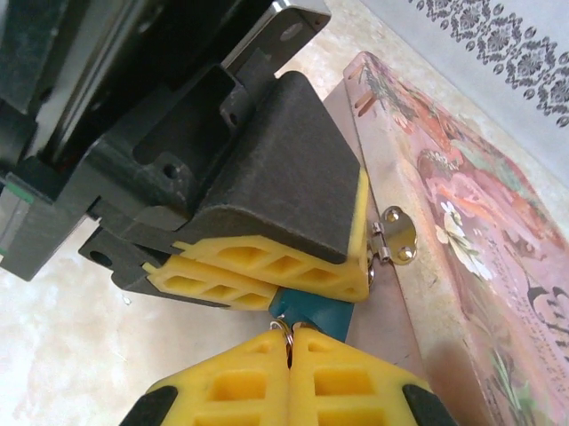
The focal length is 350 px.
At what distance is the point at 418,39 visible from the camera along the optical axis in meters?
0.603

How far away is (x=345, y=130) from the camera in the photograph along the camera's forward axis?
0.540ft

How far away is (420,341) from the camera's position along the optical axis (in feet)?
0.345

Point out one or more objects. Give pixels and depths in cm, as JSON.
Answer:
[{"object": "key", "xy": [282, 329], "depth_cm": 9.0}]

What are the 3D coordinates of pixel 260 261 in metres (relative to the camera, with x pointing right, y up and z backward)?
(-0.006, -0.011, -0.082)

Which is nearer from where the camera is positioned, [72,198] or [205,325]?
[72,198]

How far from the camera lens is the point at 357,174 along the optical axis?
3.91 inches

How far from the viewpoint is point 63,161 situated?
0.069 metres

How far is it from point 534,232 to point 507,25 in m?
0.452

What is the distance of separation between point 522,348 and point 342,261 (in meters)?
0.082

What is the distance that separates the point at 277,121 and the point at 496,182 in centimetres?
17.6

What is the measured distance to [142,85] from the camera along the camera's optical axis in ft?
0.218

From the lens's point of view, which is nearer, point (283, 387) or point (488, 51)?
point (283, 387)

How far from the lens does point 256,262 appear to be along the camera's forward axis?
8.3 centimetres

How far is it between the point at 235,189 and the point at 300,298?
5.0 centimetres

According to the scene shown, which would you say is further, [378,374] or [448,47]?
[448,47]

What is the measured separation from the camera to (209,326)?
0.206m

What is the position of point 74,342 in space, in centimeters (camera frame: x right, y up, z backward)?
(-10.9, -6.5, -17.9)
